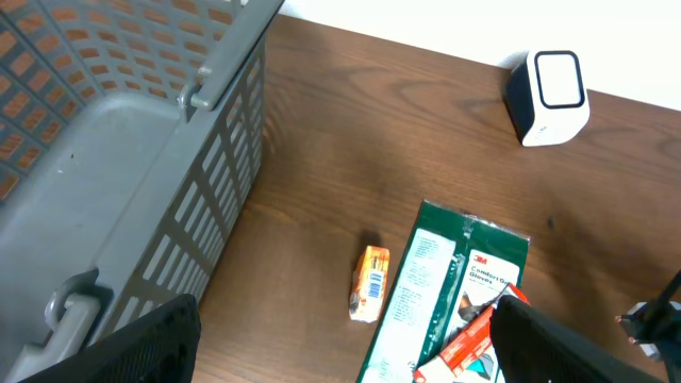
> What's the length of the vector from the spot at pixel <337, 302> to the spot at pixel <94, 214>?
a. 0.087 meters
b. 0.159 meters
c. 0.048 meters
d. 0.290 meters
d. 0.290 meters
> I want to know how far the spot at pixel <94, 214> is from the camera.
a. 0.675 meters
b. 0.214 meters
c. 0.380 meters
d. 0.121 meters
c. 0.380 meters
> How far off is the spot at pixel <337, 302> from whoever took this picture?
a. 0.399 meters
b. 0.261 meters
a. 0.399 meters
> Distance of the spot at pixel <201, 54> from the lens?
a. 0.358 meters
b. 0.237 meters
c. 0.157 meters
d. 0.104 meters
a. 0.358 meters
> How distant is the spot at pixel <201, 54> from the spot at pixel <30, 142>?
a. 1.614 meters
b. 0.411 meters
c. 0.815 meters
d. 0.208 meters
d. 0.208 meters
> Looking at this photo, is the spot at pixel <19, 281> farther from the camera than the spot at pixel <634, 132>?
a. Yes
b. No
b. No
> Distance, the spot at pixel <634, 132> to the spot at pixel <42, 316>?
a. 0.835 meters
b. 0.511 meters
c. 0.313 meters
a. 0.835 meters
